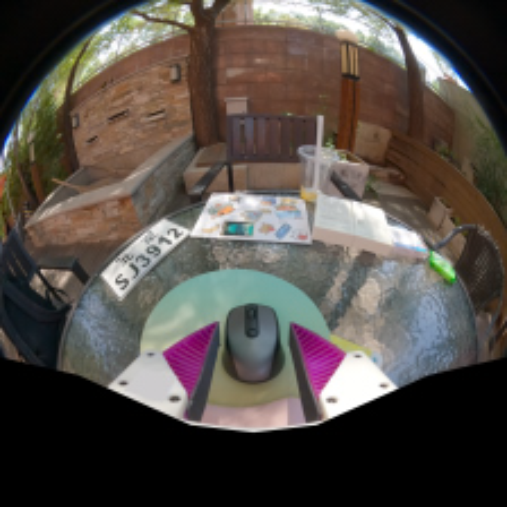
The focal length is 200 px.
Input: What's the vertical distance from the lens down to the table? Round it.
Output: 22 cm
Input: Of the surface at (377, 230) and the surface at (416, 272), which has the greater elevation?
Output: the surface at (377, 230)
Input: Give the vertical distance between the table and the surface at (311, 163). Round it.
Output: 9 cm
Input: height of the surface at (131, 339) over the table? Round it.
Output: 0 cm
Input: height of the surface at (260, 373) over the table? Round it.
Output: 4 cm
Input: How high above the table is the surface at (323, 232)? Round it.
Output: 2 cm
